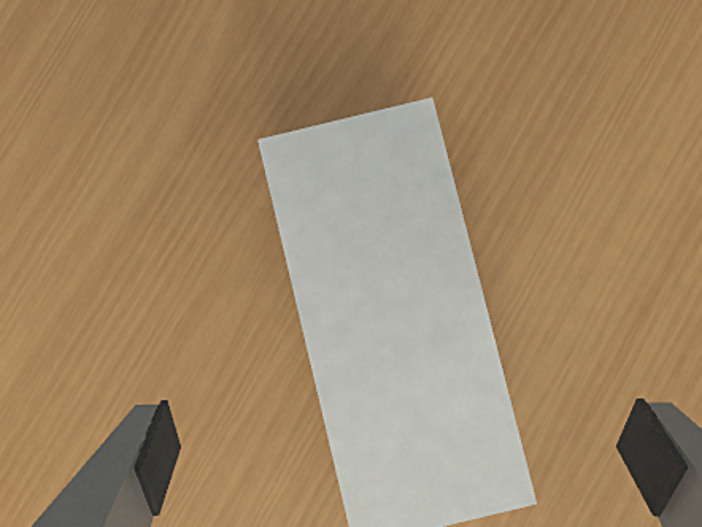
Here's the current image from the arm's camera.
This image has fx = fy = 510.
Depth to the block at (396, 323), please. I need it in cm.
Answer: 14.9 centimeters
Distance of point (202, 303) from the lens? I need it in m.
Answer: 0.183 meters
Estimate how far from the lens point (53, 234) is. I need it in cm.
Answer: 18.4 centimeters
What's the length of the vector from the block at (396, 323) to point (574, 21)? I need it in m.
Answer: 0.135 meters
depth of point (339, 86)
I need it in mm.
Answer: 191 millimeters
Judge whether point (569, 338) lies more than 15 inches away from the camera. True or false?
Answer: false
